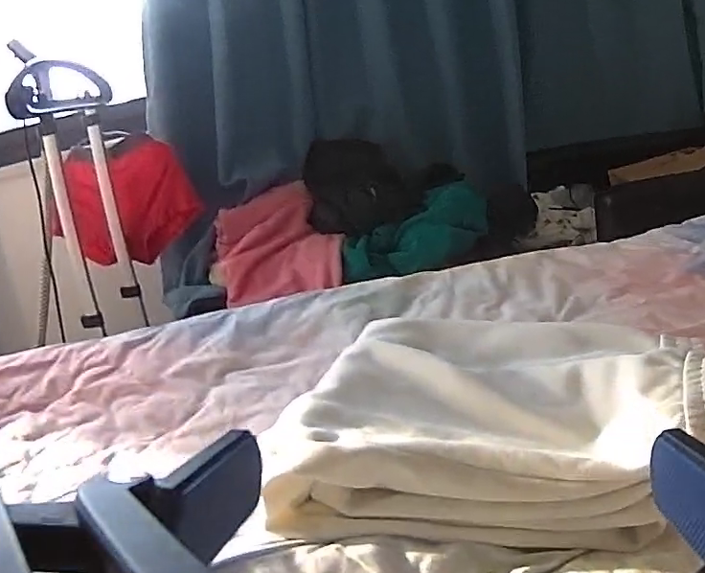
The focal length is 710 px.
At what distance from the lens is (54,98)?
139.2 centimetres

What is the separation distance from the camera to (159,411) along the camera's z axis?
0.704 m

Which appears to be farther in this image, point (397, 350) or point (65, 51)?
point (65, 51)

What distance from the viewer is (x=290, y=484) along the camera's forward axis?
46.9cm

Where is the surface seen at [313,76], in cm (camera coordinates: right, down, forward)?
(-10.9, -54.1, 178.7)

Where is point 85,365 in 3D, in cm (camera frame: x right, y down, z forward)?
(-33.0, 9.6, 82.8)

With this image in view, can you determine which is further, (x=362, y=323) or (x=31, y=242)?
(x=31, y=242)

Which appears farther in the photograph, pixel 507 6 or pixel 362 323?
pixel 507 6

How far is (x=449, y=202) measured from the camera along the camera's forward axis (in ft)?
4.709

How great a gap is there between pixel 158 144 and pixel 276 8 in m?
0.486

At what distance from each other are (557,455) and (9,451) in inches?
21.90

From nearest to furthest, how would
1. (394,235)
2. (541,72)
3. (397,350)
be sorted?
(397,350) → (394,235) → (541,72)

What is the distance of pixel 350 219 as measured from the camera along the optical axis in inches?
61.42

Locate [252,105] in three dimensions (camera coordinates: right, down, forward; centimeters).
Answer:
(-26.4, -45.9, 177.7)

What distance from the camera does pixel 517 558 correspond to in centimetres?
42.1

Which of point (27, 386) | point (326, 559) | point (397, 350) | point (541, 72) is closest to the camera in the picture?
point (326, 559)

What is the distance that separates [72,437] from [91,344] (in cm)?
22.2

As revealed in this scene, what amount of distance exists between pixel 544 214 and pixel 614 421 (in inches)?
45.86

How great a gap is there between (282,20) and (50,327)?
962mm

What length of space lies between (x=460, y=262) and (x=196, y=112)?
2.811 feet

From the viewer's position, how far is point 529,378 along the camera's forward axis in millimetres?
506

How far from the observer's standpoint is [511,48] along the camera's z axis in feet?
5.647

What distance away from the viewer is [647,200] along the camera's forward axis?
1.176m
